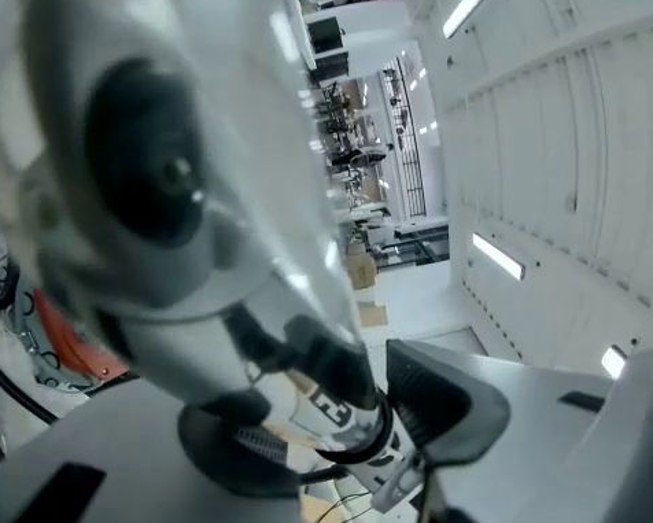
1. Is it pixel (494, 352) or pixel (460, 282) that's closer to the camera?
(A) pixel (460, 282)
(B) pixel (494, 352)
(B)
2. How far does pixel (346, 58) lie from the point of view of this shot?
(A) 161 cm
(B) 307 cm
(B)
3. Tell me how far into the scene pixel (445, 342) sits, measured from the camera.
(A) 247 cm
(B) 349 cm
(B)
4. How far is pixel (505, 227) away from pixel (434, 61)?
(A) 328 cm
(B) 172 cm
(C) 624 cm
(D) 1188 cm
(A)
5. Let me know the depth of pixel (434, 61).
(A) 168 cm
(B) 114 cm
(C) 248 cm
(C)
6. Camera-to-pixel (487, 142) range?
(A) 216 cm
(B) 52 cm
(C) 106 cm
(A)
